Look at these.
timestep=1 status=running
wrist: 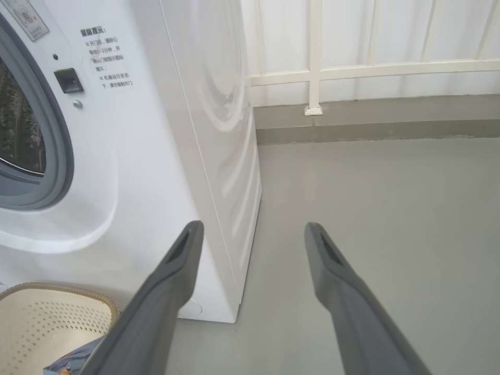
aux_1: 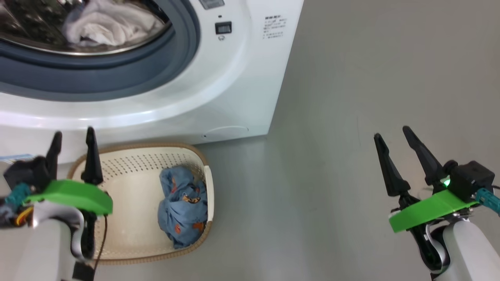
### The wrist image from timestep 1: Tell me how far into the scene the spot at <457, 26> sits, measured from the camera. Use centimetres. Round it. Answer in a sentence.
The spot at <457, 26> has a depth from the camera of 83 centimeters.

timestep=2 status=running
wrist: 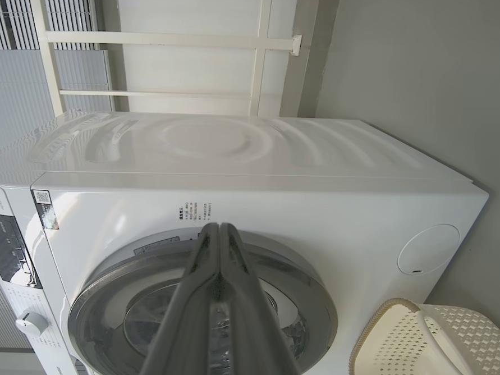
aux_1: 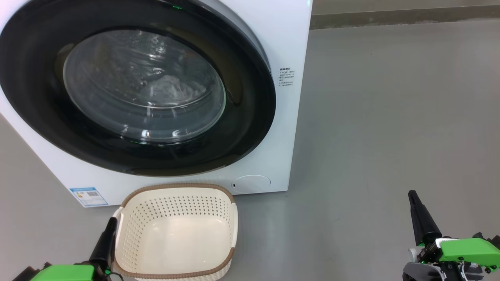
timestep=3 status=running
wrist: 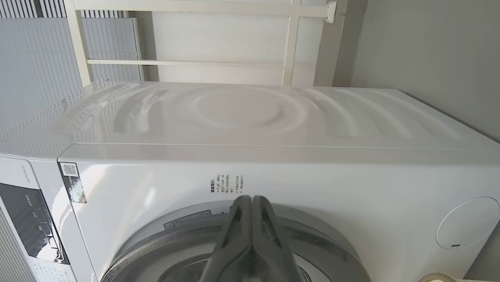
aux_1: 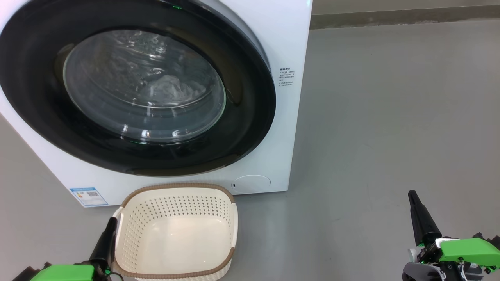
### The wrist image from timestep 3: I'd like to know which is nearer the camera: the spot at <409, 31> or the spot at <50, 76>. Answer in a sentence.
Out of the spot at <409, 31> and the spot at <50, 76>, closest to the camera is the spot at <409, 31>.

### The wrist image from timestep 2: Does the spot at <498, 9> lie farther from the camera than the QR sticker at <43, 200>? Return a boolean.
true

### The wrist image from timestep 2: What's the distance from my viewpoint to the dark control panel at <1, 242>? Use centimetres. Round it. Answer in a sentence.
The z-distance from the camera to the dark control panel at <1, 242> is 31 centimeters.

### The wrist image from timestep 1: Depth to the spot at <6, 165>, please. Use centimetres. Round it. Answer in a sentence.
The spot at <6, 165> is at a depth of 41 centimeters.

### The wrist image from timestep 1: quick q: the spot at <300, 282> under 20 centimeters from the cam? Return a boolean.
false

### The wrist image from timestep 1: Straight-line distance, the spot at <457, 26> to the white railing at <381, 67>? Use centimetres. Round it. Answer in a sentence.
The spot at <457, 26> and the white railing at <381, 67> sit about 27 centimeters from each other.

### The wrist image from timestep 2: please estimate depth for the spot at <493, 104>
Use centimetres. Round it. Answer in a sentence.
The spot at <493, 104> sits 47 centimeters from the camera.

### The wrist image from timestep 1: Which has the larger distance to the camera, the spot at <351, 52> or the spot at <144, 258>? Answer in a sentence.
Between the spot at <351, 52> and the spot at <144, 258>, the greater distance from the camera belongs to the spot at <351, 52>.

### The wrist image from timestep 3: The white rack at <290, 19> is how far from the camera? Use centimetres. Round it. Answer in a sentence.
Judging by eye, the white rack at <290, 19> is 102 centimeters from the camera.

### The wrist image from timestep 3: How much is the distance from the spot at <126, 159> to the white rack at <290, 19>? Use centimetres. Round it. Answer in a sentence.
The 3D distance between the spot at <126, 159> and the white rack at <290, 19> comes to 87 centimeters.

